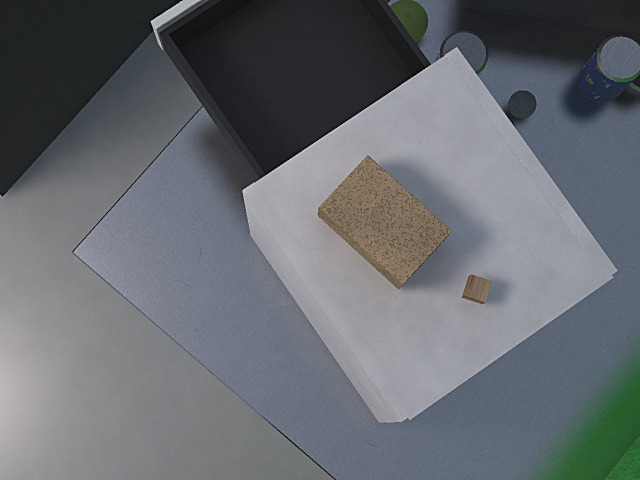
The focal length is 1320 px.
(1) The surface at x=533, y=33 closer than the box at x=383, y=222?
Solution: no
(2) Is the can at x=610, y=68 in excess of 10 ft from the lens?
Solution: no
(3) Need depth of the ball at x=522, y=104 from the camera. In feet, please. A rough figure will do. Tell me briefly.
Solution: About 6 ft from the camera.
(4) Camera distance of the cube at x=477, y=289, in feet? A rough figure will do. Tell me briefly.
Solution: Estimated at 5 ft.
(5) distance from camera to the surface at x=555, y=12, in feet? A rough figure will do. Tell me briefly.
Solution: Somewhere near 6 ft.
